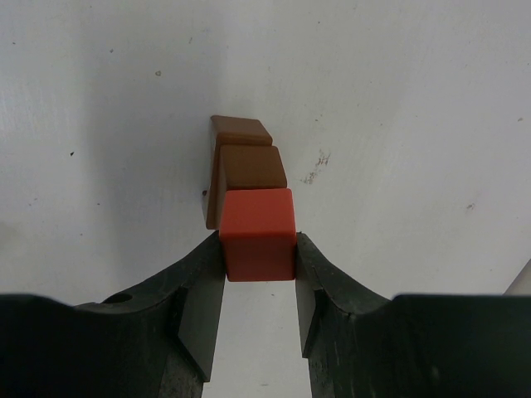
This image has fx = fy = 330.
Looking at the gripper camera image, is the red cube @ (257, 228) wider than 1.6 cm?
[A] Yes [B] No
A

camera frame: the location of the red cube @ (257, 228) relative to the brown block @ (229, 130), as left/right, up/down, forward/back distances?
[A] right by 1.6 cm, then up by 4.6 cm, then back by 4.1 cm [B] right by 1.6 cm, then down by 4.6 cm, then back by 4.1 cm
B

